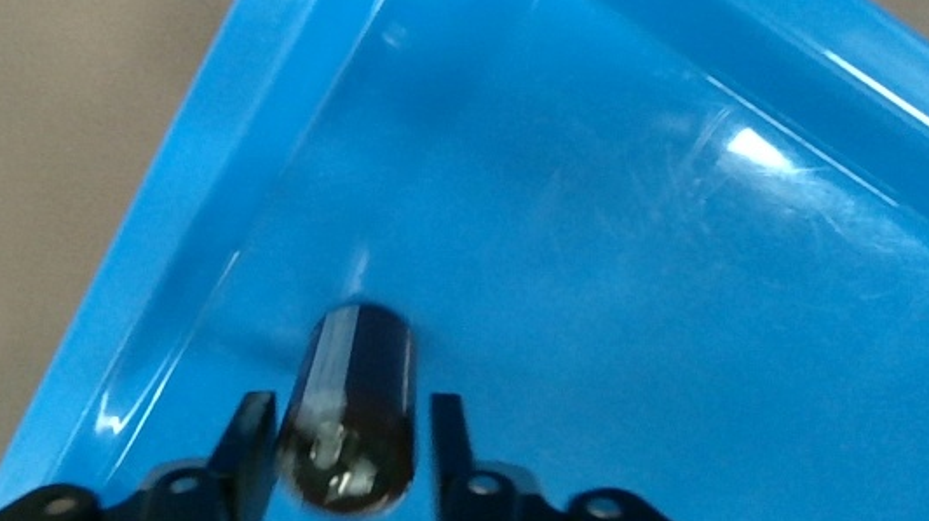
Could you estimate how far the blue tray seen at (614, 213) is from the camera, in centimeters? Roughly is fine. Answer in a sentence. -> The blue tray seen at (614, 213) sits 17 cm from the camera.
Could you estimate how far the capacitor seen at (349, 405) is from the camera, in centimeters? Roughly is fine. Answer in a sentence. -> The capacitor seen at (349, 405) sits 14 cm from the camera.
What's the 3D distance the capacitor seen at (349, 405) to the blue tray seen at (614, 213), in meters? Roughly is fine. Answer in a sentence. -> The actual distance between the capacitor seen at (349, 405) and the blue tray seen at (614, 213) is close to 0.08 m.
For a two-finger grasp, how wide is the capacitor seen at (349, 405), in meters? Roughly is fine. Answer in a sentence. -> Measured across, the capacitor seen at (349, 405) comes to 0.03 m.
